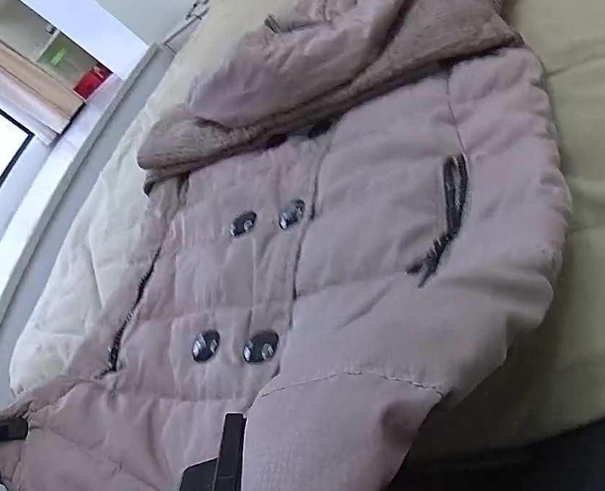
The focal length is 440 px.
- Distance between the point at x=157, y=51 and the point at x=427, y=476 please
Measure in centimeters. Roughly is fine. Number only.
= 252
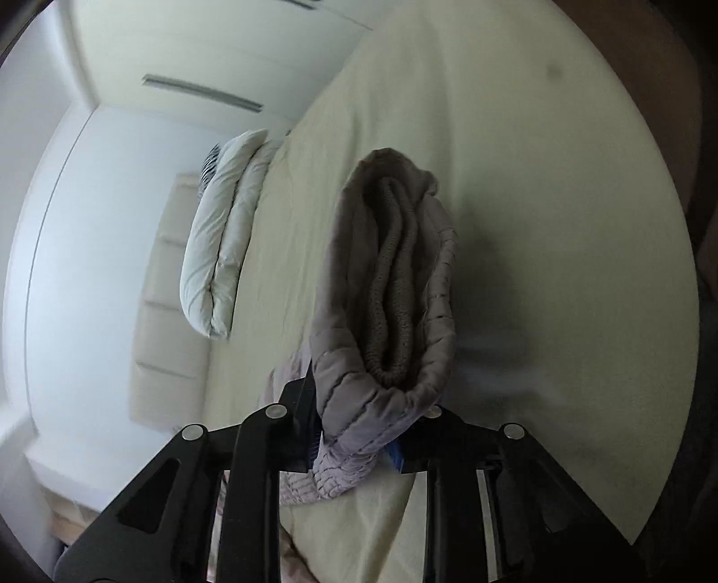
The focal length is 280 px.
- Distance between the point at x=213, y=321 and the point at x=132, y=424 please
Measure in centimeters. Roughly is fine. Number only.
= 165
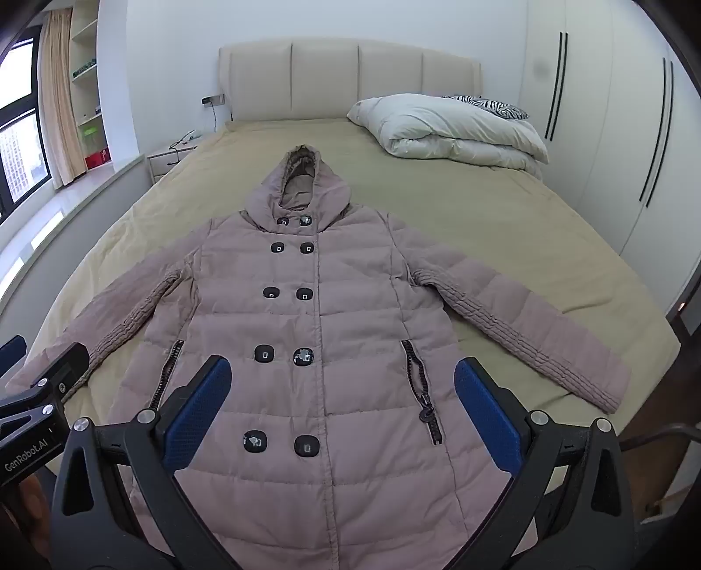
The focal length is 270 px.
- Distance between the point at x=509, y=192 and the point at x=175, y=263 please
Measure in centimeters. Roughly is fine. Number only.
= 121
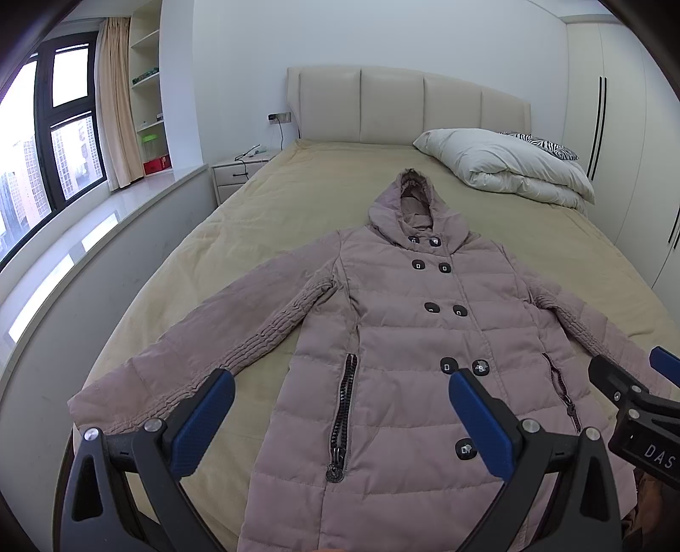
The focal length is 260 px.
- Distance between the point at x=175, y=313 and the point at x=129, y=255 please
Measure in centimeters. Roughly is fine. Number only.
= 110
